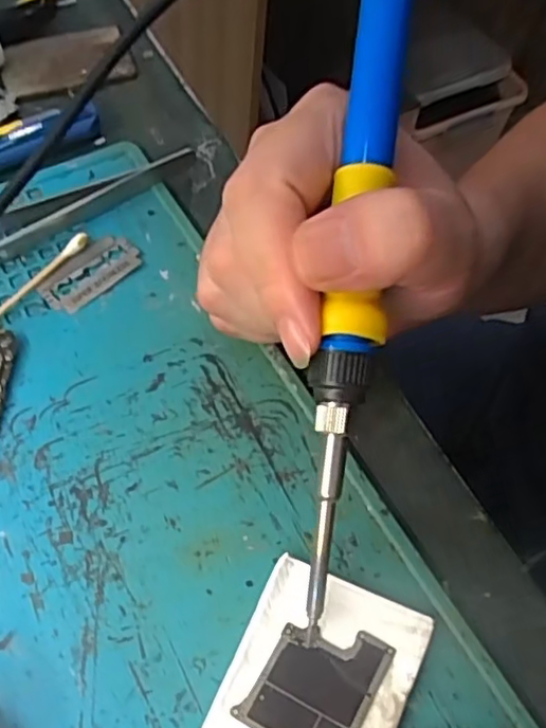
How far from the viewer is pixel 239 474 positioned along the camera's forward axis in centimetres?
22.7

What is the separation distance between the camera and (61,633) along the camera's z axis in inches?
7.42

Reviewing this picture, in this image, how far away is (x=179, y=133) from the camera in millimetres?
325

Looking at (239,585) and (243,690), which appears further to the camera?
(239,585)

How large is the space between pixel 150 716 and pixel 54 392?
0.122m

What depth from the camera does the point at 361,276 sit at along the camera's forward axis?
179mm

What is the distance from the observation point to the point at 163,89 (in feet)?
1.120

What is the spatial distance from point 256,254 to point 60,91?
0.640ft

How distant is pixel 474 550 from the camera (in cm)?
22.1

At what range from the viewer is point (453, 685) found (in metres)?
0.191

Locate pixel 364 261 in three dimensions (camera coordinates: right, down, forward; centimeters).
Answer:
(2.2, -2.3, 17.8)

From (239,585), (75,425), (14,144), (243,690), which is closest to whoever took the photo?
(243,690)

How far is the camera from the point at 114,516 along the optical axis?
214mm

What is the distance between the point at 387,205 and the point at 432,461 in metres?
0.102

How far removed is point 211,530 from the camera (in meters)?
0.214

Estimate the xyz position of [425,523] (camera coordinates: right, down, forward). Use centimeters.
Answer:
(5.3, 5.7, 22.5)

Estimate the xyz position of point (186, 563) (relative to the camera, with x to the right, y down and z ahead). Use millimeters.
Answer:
(-29, 67, 207)

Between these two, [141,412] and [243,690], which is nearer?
[243,690]

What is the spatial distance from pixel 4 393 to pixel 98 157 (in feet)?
0.398

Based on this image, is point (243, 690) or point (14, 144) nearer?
point (243, 690)

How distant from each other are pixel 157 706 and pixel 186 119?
0.845 feet

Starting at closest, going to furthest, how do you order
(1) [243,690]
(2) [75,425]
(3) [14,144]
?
(1) [243,690]
(2) [75,425]
(3) [14,144]

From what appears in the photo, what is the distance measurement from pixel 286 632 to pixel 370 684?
30 mm
